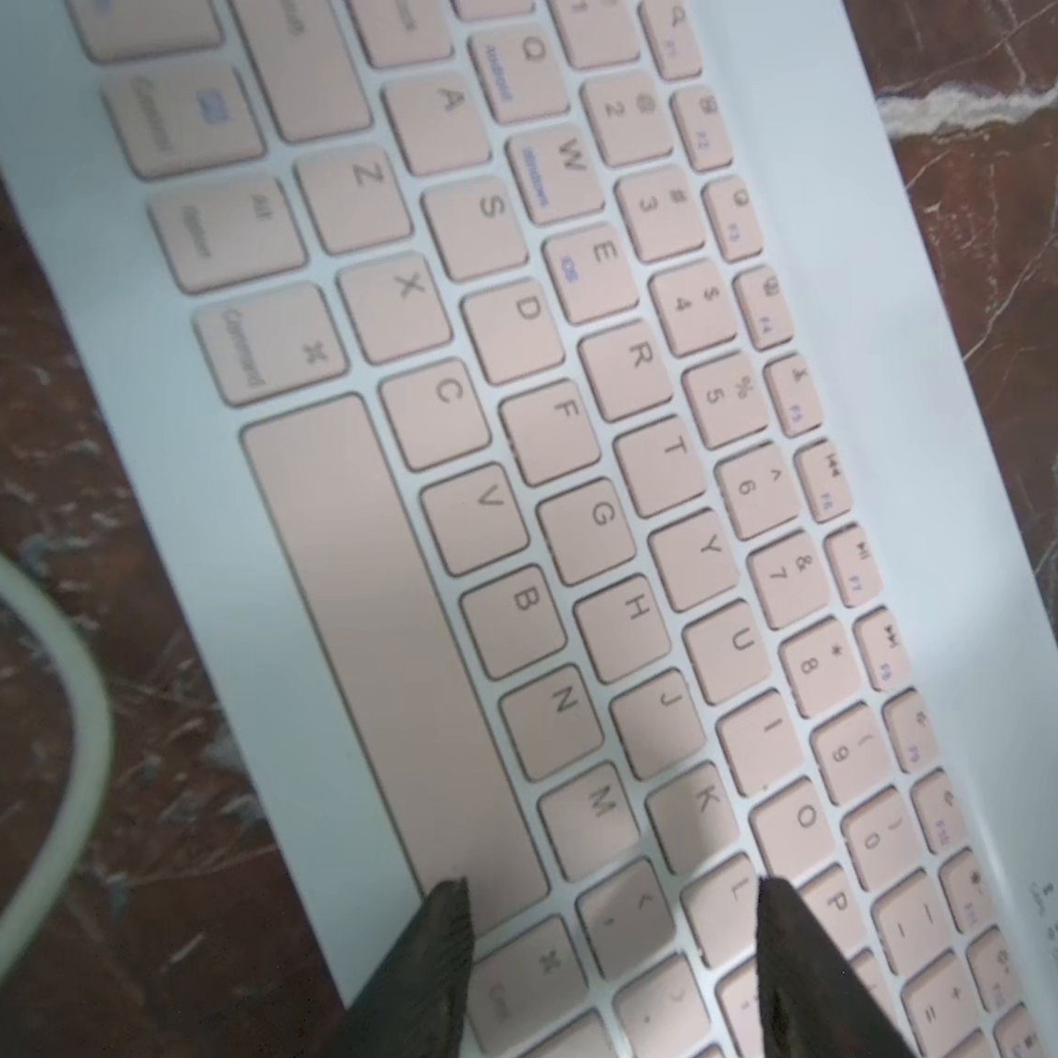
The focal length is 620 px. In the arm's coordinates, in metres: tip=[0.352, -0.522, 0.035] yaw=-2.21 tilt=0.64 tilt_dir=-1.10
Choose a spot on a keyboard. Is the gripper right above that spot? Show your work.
Keyboard: pixel (491, 275)
Going straight down, the gripper lands at: (590, 877)
Error right in the picture ≈ -0.018 m
Error up in the picture ≈ 0.096 m
Picture right, in the arm's axes = (cos(yaw), sin(yaw)) = (cos(-2.21), sin(-2.21)) = (-0.597, -0.803)
Picture up, in the arm's axes = (-sin(yaw), cos(yaw)) = (0.803, -0.597)
Move = error right × picture right + error up × picture up = -0.018 × (-0.597, -0.803) + 0.096 × (0.803, -0.597) = (0.088, -0.043) m
Target = tip + move = (0.352, -0.522) + (0.088, -0.043) = (0.440, -0.565) m
Distance to move = √(0.088² + (-0.043)²) = 0.098 m
Lined up (within 0.02 m)? 0.098 ≥ 0.02, so no
